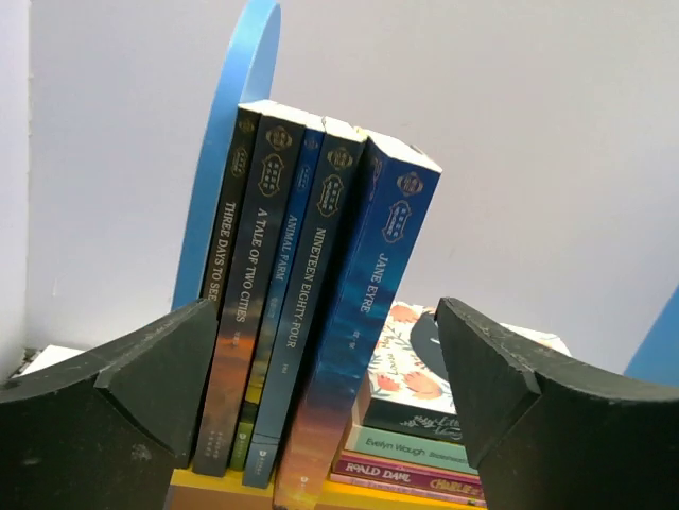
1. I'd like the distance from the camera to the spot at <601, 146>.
64.7 centimetres.
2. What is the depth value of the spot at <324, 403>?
21.9 centimetres.
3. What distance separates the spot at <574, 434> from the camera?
6.3 centimetres.
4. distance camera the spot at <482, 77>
59.3 centimetres.
